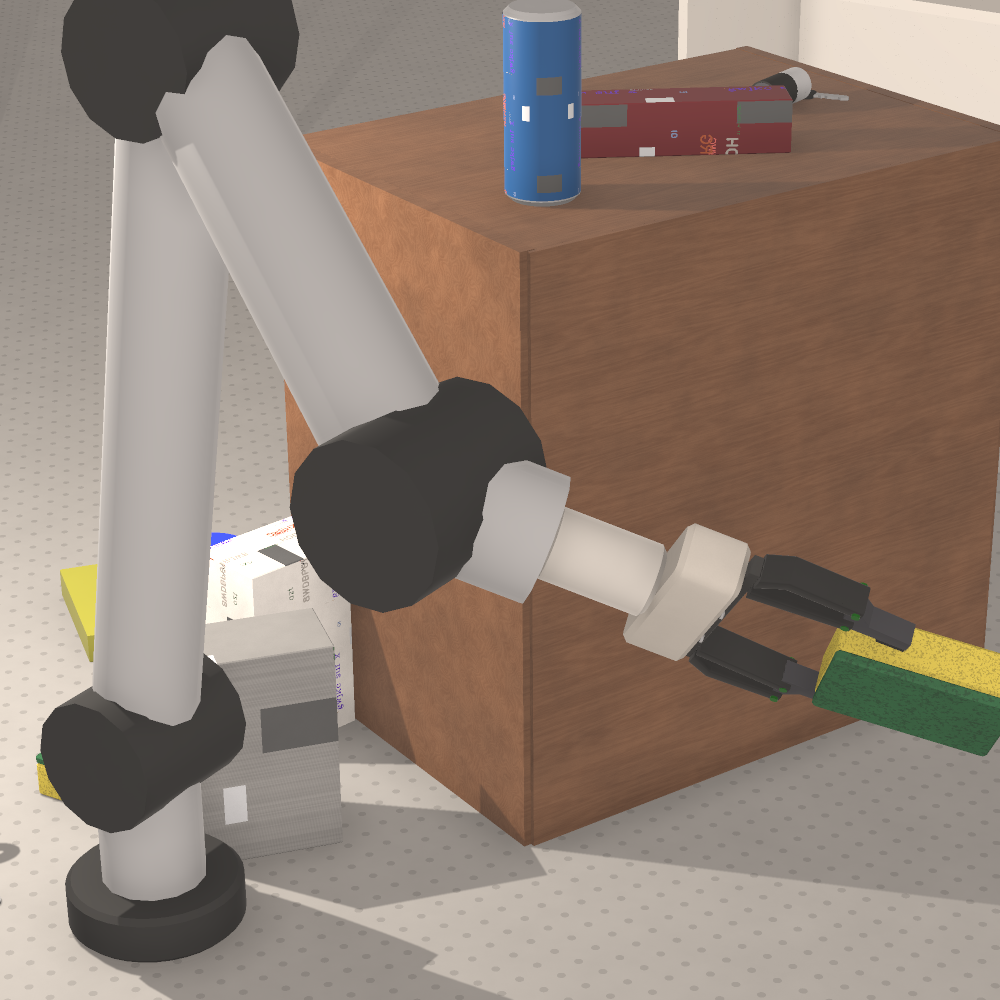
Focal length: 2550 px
Input: hey which is further back, the sponge near column 915, row 687 or the can near column 542, row 101
A. the can
B. the sponge
Output: A
Input: the box near column 280, row 737 or the spot at pixel column 916, row 92 nearer to camera
A. the spot at pixel column 916, row 92
B. the box near column 280, row 737
Output: B
Input: Under 3.2 metres from the camera, the spot at pixel column 861, row 420?
A. No
B. Yes
Output: B
Input: Between the spot at pixel column 679, row 285 and the spot at pixel column 681, row 650, which is nearer the lens?
A. the spot at pixel column 679, row 285
B. the spot at pixel column 681, row 650
Output: B
Input: what depth is the spot at pixel column 603, row 14 at
A. 4.11 metres
B. 2.19 metres
Output: A
Input: Tell me how far into the scene the spot at pixel column 369, row 643 sits, measured from the camera.
A. 4.09 metres
B. 1.97 metres
C. 8.47 metres
Output: B
